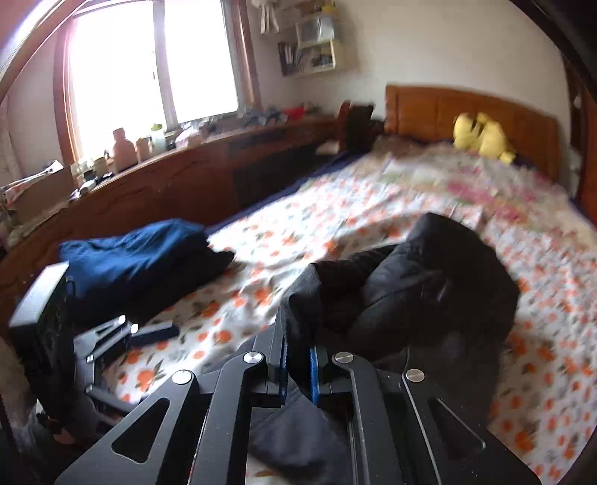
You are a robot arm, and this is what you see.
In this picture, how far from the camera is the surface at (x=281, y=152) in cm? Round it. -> Depth: 133 cm.
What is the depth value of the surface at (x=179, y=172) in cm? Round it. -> 88 cm from the camera.
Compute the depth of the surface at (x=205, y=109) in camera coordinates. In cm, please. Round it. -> 128 cm.
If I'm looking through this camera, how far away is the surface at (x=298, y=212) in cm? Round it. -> Somewhere near 64 cm.
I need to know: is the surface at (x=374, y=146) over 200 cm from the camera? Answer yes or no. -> No
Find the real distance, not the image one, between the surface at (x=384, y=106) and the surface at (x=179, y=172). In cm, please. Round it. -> ~155 cm
